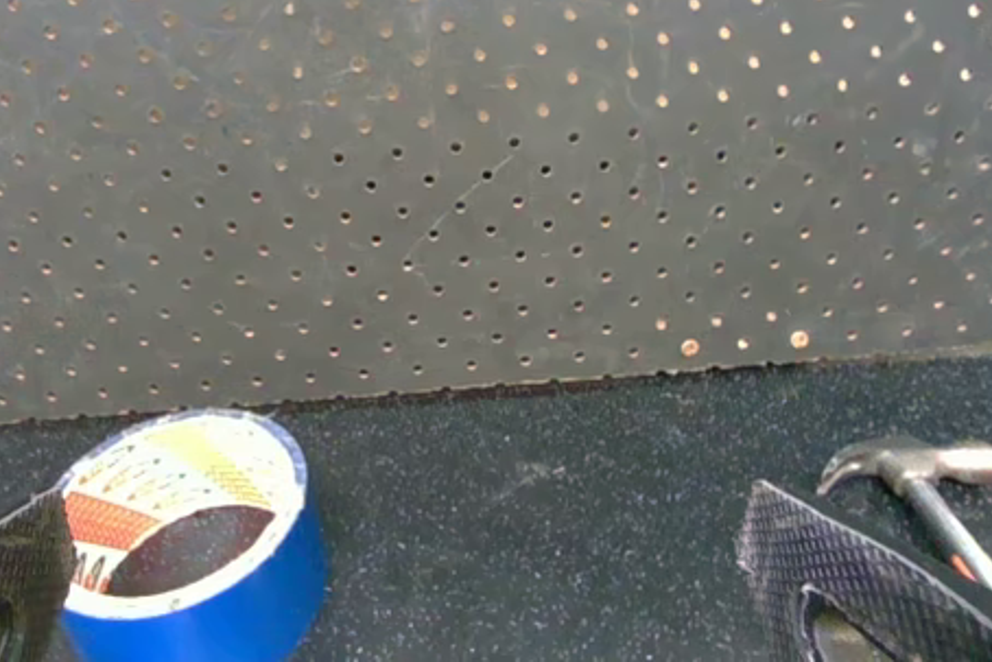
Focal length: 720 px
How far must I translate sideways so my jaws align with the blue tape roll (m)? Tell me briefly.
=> Around 0.053 m left.
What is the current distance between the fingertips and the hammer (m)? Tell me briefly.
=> approx 0.259 m
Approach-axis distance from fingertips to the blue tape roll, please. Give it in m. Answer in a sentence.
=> It's 0.068 m.
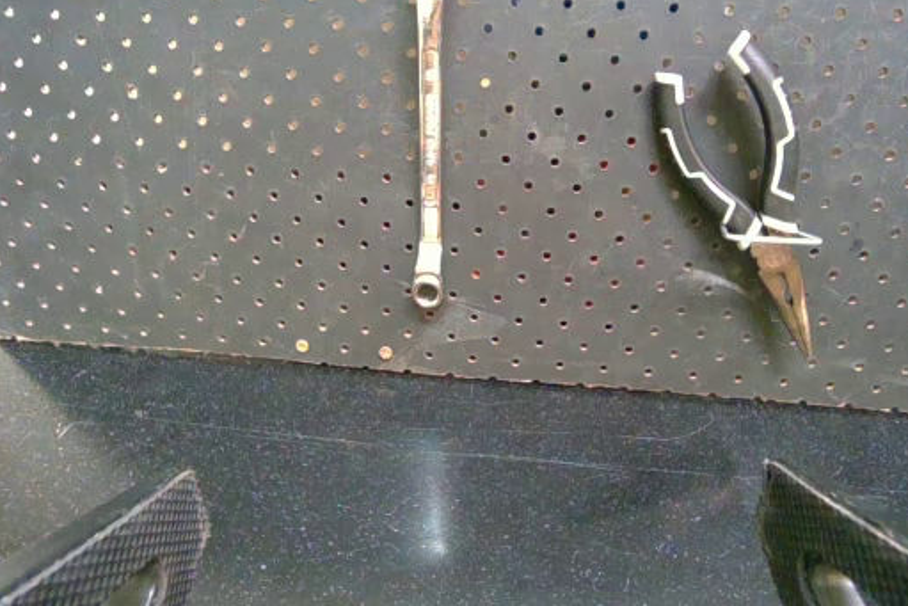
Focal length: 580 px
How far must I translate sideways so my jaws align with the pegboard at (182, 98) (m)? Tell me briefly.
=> Around 0.174 m left.
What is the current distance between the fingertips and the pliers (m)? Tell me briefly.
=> approx 0.260 m
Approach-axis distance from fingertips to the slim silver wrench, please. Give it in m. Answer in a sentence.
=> It's 0.220 m.
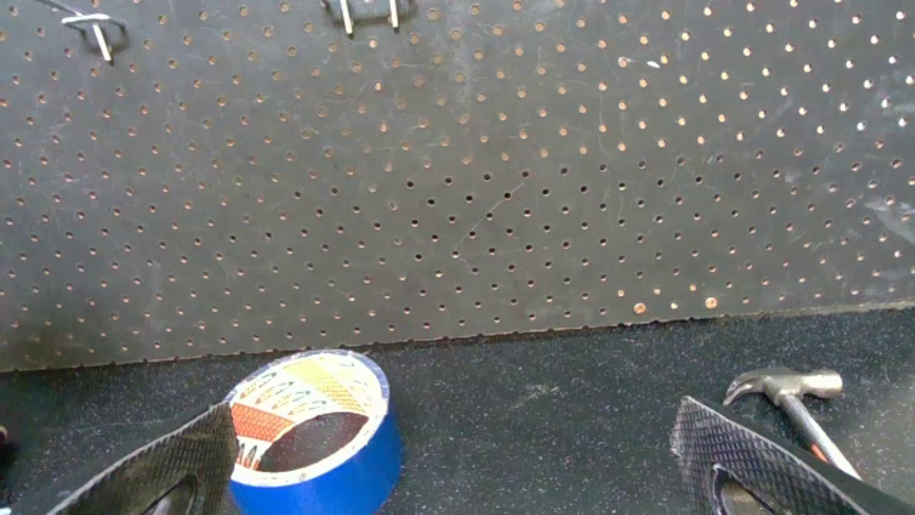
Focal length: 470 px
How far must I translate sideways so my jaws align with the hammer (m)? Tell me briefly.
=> Around 0.186 m right.
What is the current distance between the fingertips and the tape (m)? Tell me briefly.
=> approx 0.225 m
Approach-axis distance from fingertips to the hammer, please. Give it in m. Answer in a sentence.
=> It's 0.136 m.
